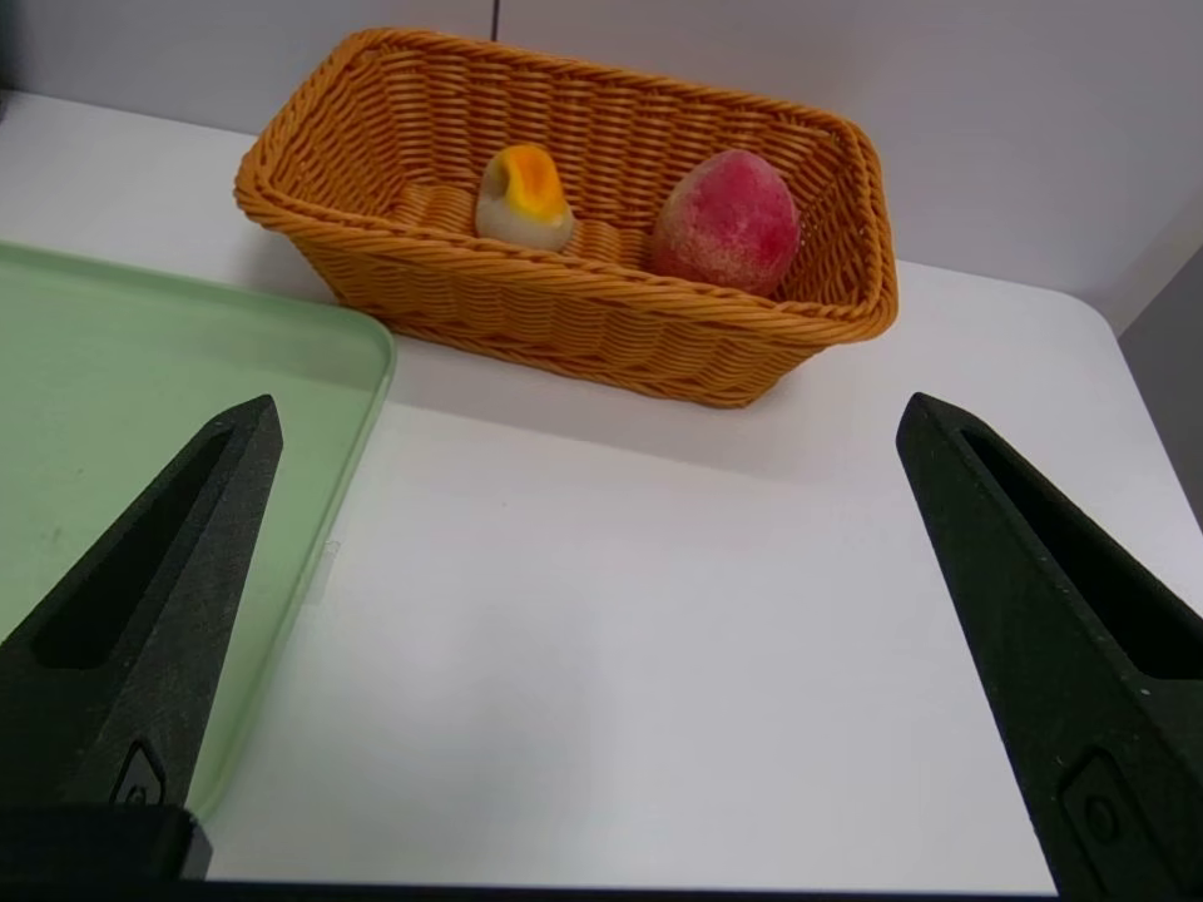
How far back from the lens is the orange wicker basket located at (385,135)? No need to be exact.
19 in from the camera.

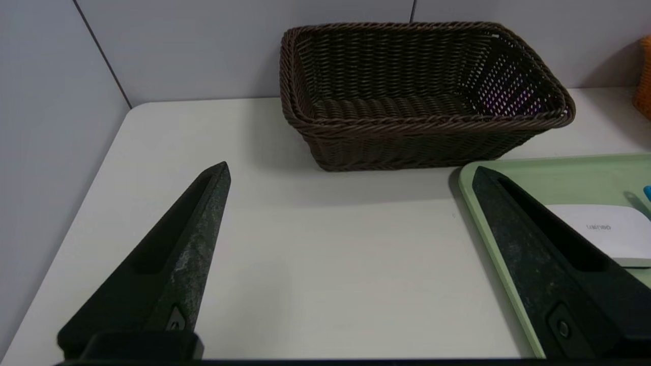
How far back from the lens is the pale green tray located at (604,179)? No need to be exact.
15 in from the camera.

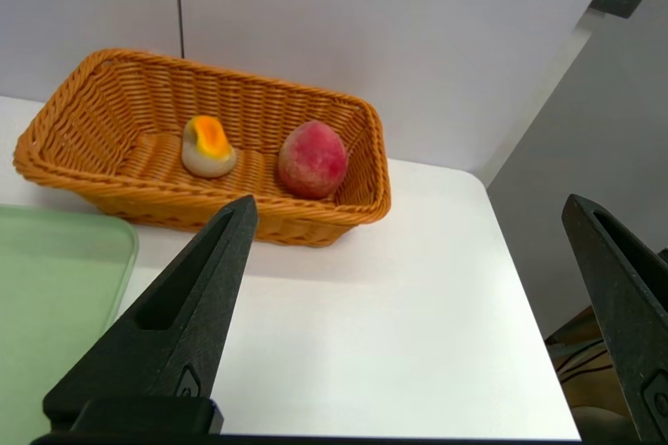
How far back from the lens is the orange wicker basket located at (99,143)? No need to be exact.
15 in from the camera.

